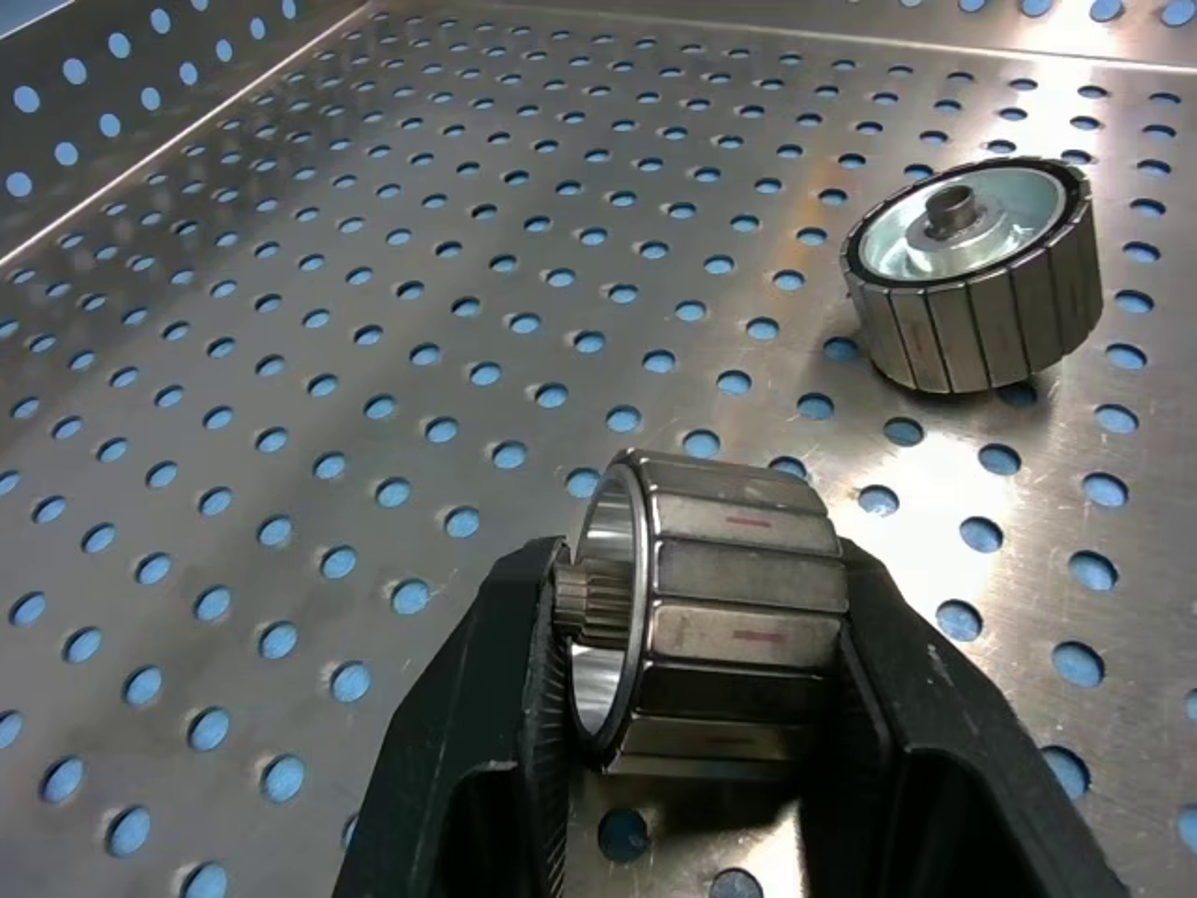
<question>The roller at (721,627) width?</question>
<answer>3.1 cm</answer>
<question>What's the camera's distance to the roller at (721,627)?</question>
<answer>7.4 cm</answer>
